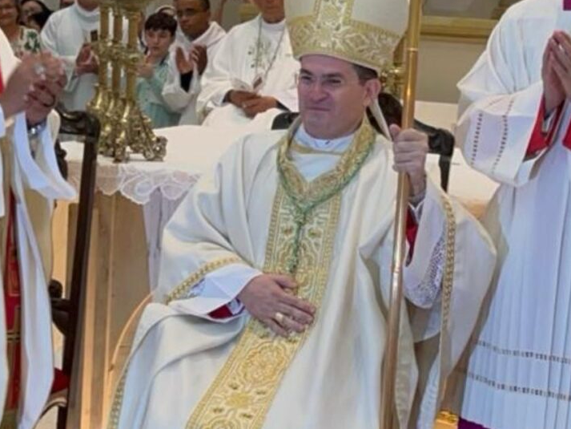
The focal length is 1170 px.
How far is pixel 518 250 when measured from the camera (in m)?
2.68

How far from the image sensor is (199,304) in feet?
8.89

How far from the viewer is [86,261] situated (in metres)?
3.08

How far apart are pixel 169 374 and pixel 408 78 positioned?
0.88 meters

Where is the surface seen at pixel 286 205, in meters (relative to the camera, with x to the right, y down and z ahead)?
(0.00, -0.02, 2.79)

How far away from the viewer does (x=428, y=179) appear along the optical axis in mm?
2538

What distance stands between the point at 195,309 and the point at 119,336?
1.10 meters

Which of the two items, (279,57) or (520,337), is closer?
(520,337)

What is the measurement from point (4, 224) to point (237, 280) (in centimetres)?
56

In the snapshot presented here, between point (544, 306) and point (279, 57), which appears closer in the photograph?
point (544, 306)

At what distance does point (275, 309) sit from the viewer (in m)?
2.65

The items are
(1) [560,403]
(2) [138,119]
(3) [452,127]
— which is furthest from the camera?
(3) [452,127]

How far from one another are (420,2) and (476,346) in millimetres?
901

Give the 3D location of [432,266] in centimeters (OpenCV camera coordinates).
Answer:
(33, 12, 259)

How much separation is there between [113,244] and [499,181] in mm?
1514

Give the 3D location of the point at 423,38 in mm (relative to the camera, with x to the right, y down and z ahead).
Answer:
(691, -884, 5849)

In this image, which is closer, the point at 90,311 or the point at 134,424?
the point at 134,424

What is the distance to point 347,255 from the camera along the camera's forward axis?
2.70m

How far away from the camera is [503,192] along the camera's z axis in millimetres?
2769

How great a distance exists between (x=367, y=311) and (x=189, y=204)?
53 cm

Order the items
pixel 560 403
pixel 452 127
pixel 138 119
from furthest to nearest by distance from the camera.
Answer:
pixel 452 127 > pixel 138 119 > pixel 560 403

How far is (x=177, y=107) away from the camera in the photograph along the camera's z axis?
5914 millimetres

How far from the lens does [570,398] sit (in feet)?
8.56
